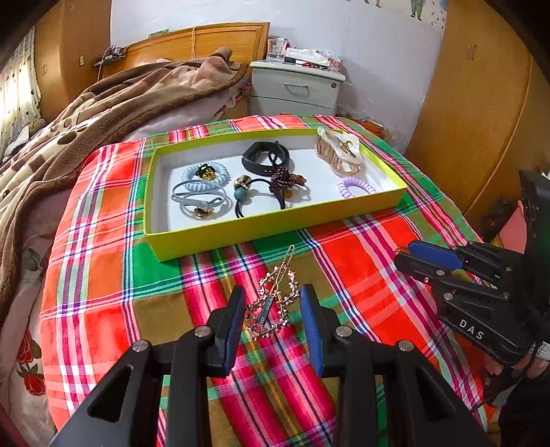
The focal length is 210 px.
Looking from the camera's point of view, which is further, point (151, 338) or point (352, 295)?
point (352, 295)

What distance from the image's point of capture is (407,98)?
0.93 meters

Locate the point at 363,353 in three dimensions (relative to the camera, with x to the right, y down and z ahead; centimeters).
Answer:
(3.3, 4.2, 6.3)

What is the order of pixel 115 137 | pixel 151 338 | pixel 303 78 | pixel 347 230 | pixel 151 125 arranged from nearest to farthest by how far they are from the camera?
pixel 151 338, pixel 347 230, pixel 115 137, pixel 151 125, pixel 303 78

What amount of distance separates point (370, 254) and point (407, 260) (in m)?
0.04

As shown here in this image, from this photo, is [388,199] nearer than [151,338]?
No

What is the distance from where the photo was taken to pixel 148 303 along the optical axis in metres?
0.13

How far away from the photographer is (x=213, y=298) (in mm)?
145

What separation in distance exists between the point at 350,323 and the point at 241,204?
5.75 inches

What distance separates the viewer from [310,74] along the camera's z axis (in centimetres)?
67.3

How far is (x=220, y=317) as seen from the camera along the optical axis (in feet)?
0.29

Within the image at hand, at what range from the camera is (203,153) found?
0.25 meters

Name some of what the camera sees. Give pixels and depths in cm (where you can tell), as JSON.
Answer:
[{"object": "black beaded hair tie", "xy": [272, 193]}, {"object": "black band", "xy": [265, 158]}, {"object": "plaid blanket", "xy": [103, 241], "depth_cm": 16.2}, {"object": "pale blue coil hair tie", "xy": [205, 176]}, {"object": "gold hair clip", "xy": [275, 299], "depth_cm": 11.9}, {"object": "yellow tray", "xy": [275, 229], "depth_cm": 18.0}]

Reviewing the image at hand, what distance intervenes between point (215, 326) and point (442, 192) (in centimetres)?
40.7

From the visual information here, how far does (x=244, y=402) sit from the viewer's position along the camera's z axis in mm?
102

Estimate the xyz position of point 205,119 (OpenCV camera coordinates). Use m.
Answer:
(-0.207, -0.366, 0.567)

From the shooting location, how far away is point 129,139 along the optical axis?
1.200 ft

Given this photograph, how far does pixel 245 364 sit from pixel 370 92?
1.45 meters
